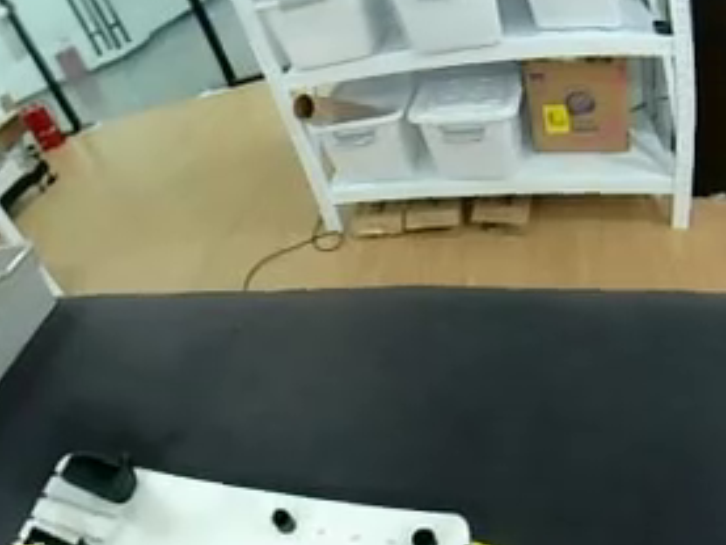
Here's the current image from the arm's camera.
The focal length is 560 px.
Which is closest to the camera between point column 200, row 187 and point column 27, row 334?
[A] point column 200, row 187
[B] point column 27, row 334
B
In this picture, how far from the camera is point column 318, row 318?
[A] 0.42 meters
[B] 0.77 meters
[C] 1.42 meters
A
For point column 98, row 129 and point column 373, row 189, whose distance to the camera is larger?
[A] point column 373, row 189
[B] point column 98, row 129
B
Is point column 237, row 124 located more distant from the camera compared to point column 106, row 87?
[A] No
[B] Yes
A
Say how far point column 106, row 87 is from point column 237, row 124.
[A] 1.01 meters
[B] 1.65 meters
B
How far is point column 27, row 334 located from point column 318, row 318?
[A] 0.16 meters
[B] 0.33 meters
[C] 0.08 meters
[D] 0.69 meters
B
